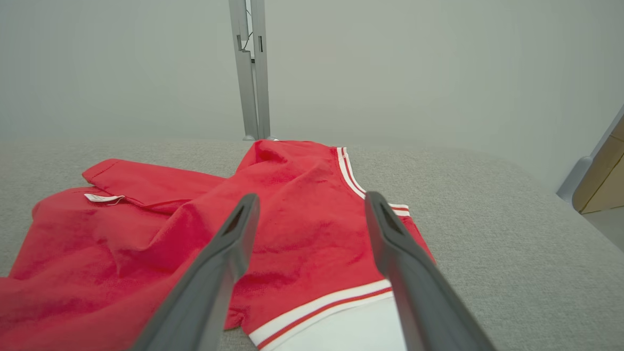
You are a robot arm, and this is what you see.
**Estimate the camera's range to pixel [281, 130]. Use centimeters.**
76.6cm

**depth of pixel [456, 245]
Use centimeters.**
27.8cm

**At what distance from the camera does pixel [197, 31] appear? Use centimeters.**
62.4cm

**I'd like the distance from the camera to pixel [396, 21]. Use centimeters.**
61.2cm

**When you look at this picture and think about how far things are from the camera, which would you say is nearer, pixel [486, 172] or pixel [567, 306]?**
Pixel [567, 306]

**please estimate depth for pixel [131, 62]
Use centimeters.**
66.4cm

